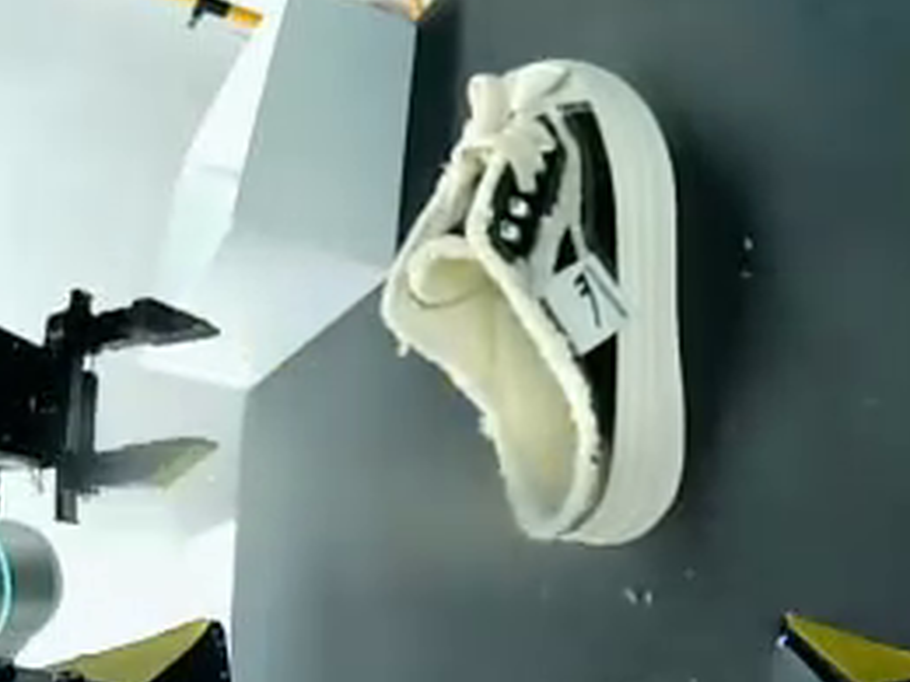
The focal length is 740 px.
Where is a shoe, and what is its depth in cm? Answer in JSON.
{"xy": [554, 295], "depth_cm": 30.6}
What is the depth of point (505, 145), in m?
0.332
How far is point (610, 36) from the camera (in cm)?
42.0
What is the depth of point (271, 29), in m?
0.662
